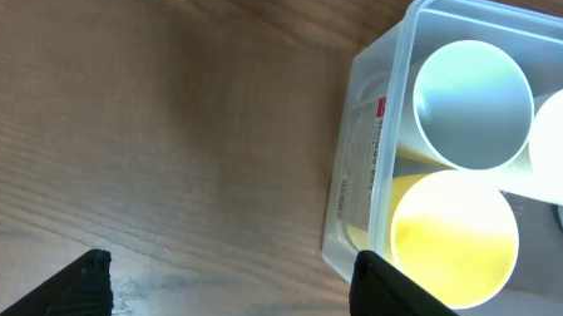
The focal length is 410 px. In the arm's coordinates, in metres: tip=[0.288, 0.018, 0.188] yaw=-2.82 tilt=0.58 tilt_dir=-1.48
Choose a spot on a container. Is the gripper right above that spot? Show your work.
Container: pixel (554, 311)
Going straight down, the gripper lands at: (179, 205)
Offset right in the image: about 0.300 m
Offset up in the image: about -0.083 m
Image right, in the arm's axes = (cos(yaw), sin(yaw)) = (cos(-2.82), sin(-2.82)) = (-0.949, -0.316)
Image up, in the arm's axes = (-sin(yaw), cos(yaw)) = (0.316, -0.949)
Move = offset right * image right + offset up * image up = 0.300 * (-0.949, -0.316) + (-0.083) * (0.316, -0.949) = (-0.311, -0.016) m
Goal = tip + move = (0.288, 0.018) + (-0.311, -0.016) = (-0.023, 0.002) m
Distance to move = sqrt((-0.311)^2 + (-0.016)^2) = 0.311 m
Lined up (within 0.02 m)? 0.311 >= 0.02, so no
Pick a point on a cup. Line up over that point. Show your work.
Cup: pixel (468, 102)
Going straight down, the gripper lands at: (179, 205)
Offset right in the image: about 0.178 m
Offset up in the image: about 0.070 m
Image right, in the arm's axes = (cos(yaw), sin(yaw)) = (cos(-2.82), sin(-2.82)) = (-0.949, -0.316)
Image up, in the arm's axes = (-sin(yaw), cos(yaw)) = (0.316, -0.949)
Move = offset right * image right + offset up * image up = 0.178 * (-0.949, -0.316) + 0.070 * (0.316, -0.949) = (-0.147, -0.123) m
Goal = tip + move = (0.288, 0.018) + (-0.147, -0.123) = (0.141, -0.105) m
Distance to move = sqrt((-0.147)^2 + (-0.123)^2) = 0.192 m
Lined up to begin with (within 0.02 m)? 0.192 >= 0.02, so no
